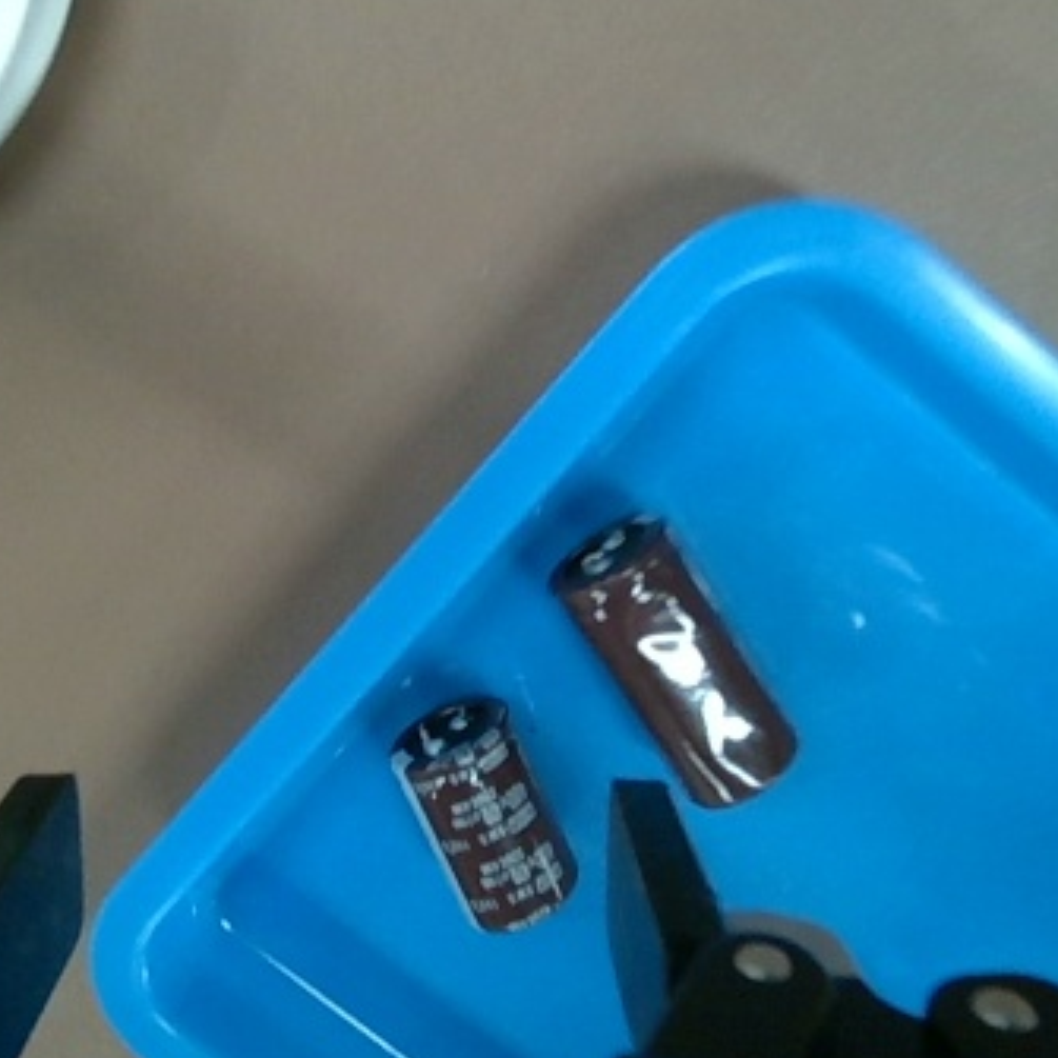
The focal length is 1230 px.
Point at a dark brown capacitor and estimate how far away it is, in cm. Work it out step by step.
Position in the image: (630, 585)
Edges: (595, 535), (758, 791)
Size in the image = √((758 − 595)² + (791 − 535)²) = 303 px
Physical size ≈ 6.5 cm
Depth = focal length × physical size ÷ size in the image = 1230 × 6.5 ÷ 303 = 26.4 cm
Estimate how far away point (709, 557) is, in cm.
28.1
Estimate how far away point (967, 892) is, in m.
0.296
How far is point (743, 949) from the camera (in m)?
0.113
